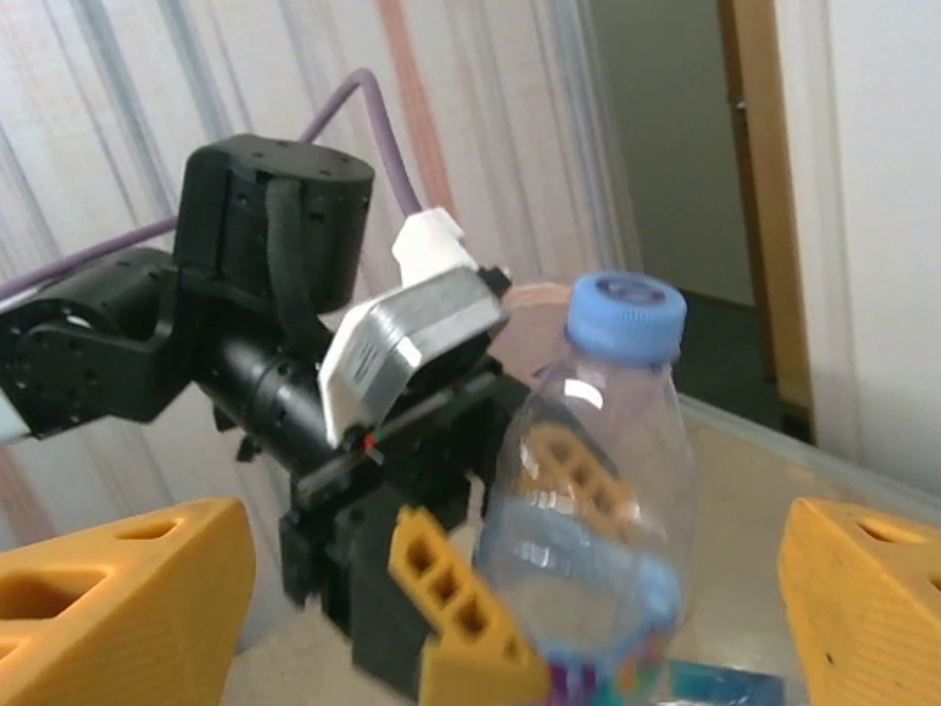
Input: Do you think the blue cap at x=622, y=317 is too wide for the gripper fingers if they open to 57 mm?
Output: No.
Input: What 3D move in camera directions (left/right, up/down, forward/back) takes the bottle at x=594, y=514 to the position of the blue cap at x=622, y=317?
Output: Right by 5 mm, then up by 57 mm, then back by 16 mm.
